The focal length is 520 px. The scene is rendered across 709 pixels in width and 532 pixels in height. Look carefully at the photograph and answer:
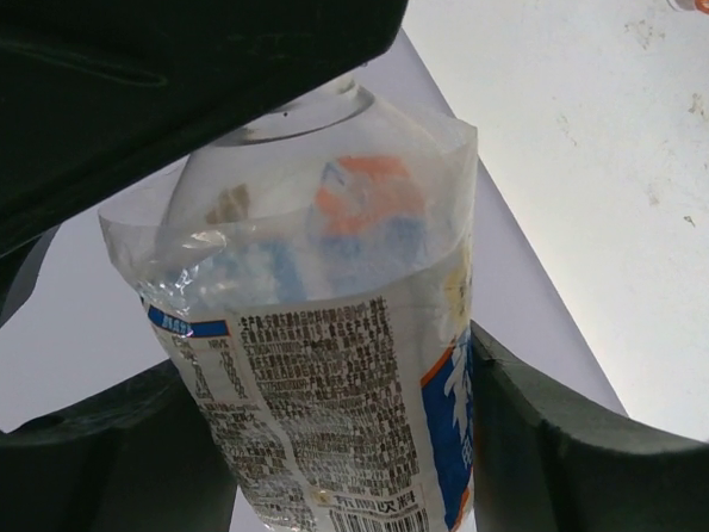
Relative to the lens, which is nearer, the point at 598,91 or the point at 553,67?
the point at 598,91

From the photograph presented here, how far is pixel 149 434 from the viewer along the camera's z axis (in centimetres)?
7.6

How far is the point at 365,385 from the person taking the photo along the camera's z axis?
86mm

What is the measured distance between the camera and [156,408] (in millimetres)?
82

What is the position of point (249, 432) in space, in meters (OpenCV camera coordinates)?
(-0.019, 0.030, 0.093)

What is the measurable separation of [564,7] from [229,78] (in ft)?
1.491

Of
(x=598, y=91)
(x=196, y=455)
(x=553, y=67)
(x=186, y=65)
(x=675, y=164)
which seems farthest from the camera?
(x=553, y=67)

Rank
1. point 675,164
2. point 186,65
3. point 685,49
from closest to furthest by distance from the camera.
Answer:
point 186,65 < point 685,49 < point 675,164

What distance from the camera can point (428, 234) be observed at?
82mm

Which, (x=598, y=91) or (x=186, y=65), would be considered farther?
(x=598, y=91)

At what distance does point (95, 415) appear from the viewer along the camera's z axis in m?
0.079

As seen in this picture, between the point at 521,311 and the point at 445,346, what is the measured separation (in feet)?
2.054

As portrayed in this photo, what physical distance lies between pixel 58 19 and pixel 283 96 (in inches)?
1.18

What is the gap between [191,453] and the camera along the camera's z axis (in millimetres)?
92

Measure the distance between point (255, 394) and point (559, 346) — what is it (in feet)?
2.142

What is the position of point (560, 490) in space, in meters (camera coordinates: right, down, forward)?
(0.025, 0.027, 0.060)

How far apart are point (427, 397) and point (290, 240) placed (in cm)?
3.8

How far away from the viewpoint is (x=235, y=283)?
79mm

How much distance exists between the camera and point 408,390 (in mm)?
89

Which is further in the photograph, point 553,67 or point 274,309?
point 553,67

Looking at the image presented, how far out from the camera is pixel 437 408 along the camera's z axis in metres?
0.094

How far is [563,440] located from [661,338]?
1.743 feet

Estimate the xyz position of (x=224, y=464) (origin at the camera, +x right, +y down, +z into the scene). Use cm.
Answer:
(-2.7, 4.2, 10.9)
